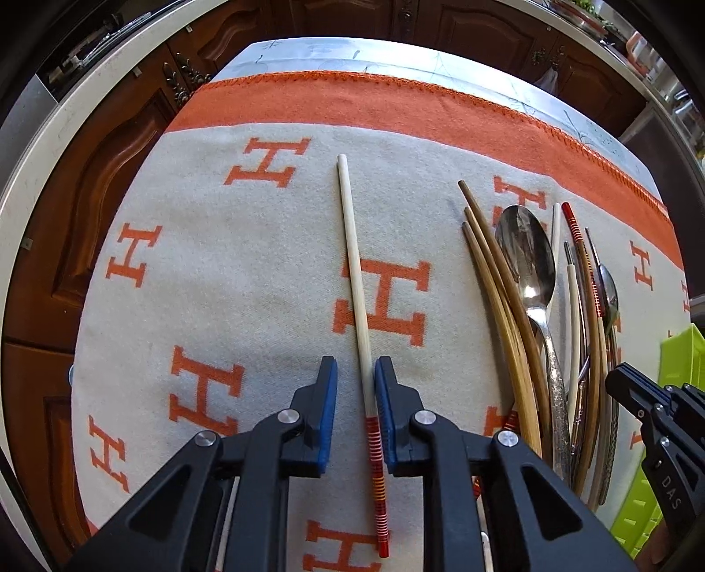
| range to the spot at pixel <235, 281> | 13.6 centimeters. |
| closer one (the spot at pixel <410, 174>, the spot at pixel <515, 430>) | The spot at pixel <515, 430>. |
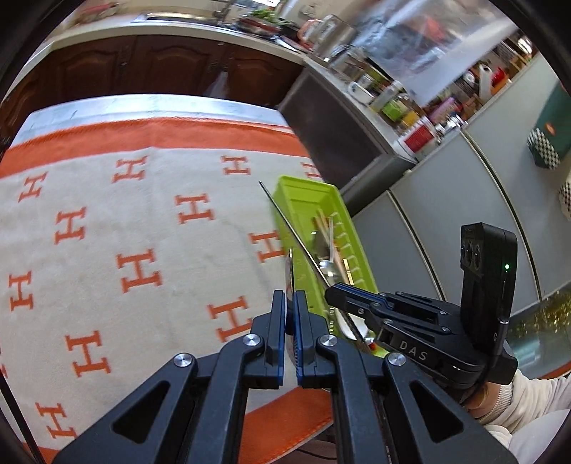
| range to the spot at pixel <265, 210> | 32.5 centimeters. |
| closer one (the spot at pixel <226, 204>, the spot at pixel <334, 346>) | The spot at pixel <334, 346>. |
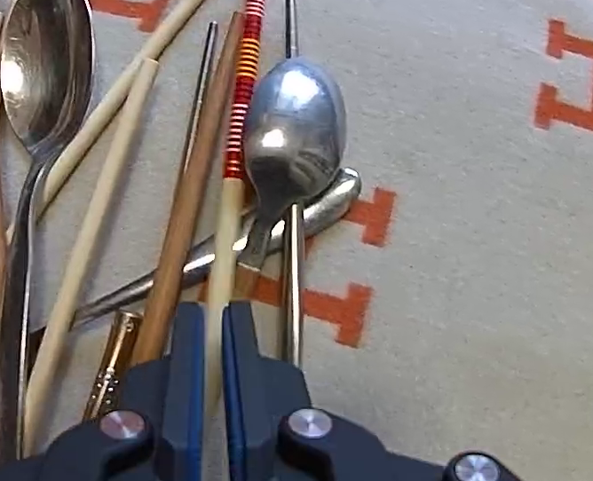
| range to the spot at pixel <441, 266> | 14.7 centimeters. |
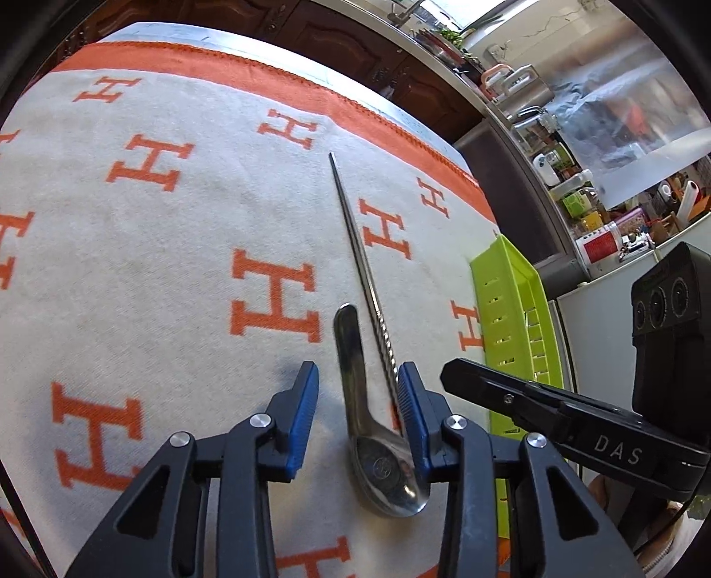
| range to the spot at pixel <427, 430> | 7.5 centimeters. |
